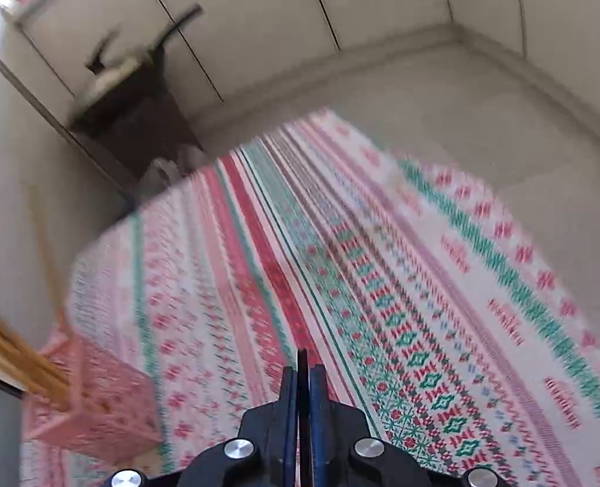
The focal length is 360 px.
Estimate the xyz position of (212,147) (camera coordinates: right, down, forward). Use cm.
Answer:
(-27.1, -30.6, 109.2)

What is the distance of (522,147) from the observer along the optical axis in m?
0.66

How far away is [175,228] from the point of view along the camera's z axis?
1.380 feet

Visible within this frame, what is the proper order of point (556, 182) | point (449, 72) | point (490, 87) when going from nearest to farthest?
point (556, 182) < point (490, 87) < point (449, 72)

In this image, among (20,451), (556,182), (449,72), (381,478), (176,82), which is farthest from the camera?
(176,82)

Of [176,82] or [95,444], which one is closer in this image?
[95,444]

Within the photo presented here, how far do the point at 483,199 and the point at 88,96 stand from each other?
85.3 centimetres

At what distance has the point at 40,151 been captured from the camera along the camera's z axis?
744 millimetres

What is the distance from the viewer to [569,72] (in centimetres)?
56.5

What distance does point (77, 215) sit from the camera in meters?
0.83

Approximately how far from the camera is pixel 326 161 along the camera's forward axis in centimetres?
39.1

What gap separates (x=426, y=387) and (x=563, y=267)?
0.43 meters

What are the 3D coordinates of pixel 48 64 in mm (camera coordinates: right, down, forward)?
(-778, -595, 828)

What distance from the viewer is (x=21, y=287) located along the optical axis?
1.885 feet

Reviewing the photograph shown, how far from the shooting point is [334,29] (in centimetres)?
98.0

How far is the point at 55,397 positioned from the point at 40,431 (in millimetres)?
45

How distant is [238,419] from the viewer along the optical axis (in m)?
0.25

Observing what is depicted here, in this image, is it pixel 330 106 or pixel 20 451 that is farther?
pixel 330 106

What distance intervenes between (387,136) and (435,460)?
762 millimetres

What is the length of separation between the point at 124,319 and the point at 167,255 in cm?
8.7

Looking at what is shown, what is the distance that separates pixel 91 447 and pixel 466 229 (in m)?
0.36

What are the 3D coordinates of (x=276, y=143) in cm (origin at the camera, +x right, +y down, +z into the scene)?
(-3.0, -13.0, 45.3)
